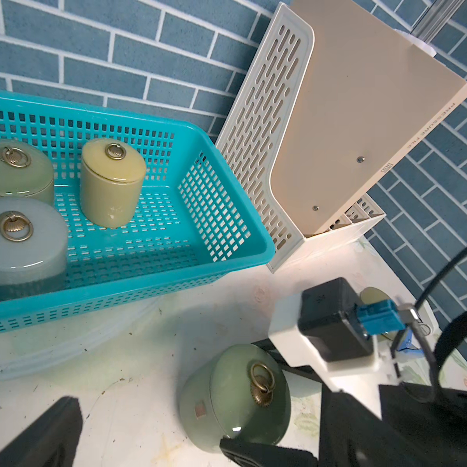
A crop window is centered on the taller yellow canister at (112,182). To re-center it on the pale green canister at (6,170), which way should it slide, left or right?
left
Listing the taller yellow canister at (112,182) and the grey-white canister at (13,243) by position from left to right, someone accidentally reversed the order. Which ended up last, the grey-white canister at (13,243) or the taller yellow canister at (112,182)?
the grey-white canister
